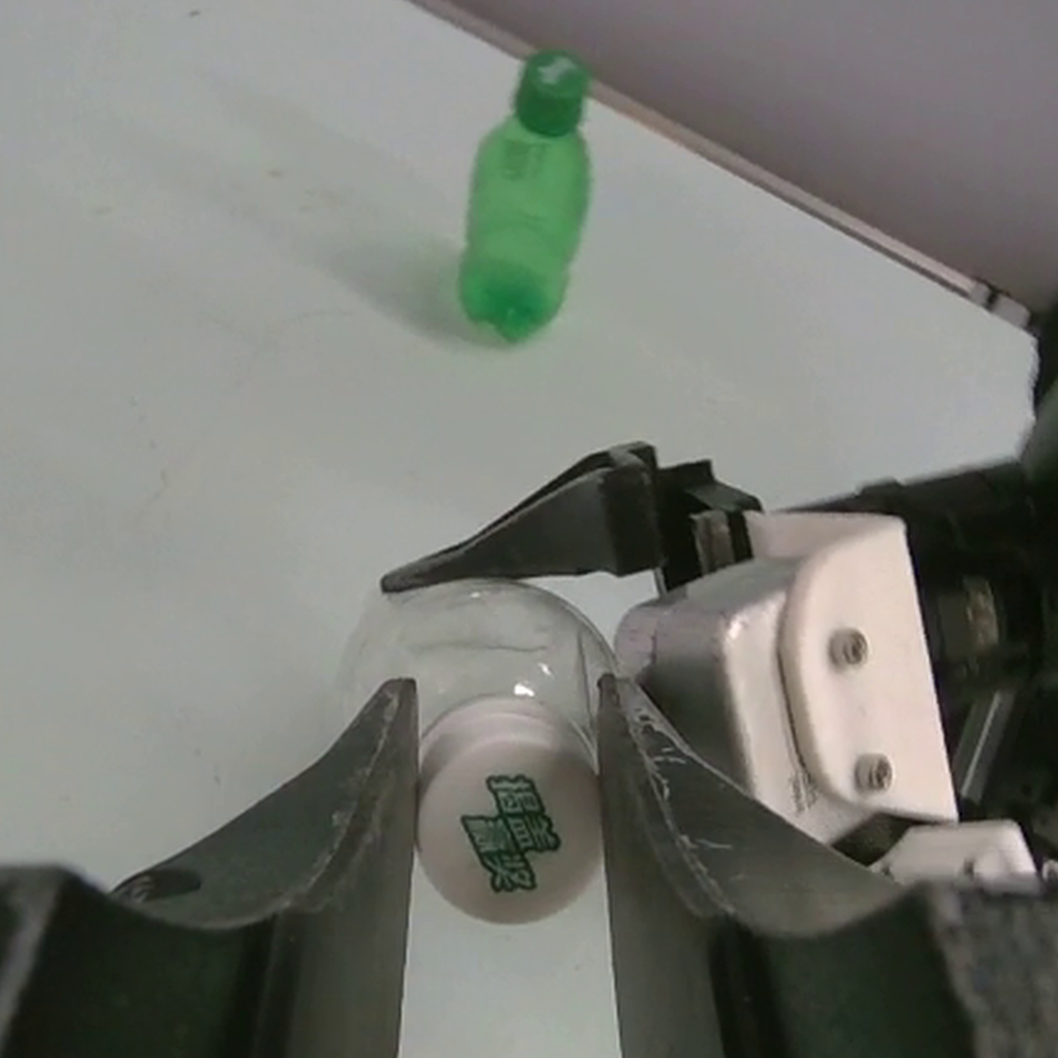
<question>Towing the green cap at x=553, y=85 and the white cap at x=509, y=796 away from the lens together, is the white cap at x=509, y=796 the trailing one?</question>
<answer>yes</answer>
<question>At a constant speed, which of the green cap at x=553, y=85 or the white cap at x=509, y=796 would the camera reach later if heading straight for it?</question>
<answer>the green cap</answer>
<question>Zoomed in at the top of this image and scrolling down, which of the green cap at x=553, y=85 or the white cap at x=509, y=796 comes into view first?</question>
<answer>the green cap</answer>
<question>Treated as a south-up map, would the green bottle at x=531, y=164 lie to the north of the white cap at x=509, y=796?</question>
<answer>no</answer>
